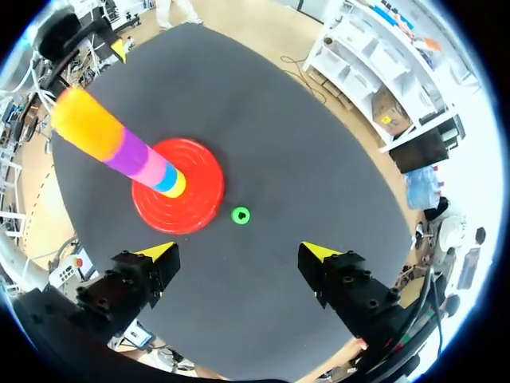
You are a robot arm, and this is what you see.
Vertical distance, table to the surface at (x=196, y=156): 2 cm
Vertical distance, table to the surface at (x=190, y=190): 2 cm
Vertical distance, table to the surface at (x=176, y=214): 2 cm
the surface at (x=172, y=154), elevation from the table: 2 cm
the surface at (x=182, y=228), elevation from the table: 2 cm
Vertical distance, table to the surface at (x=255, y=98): 0 cm
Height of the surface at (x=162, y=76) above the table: 0 cm
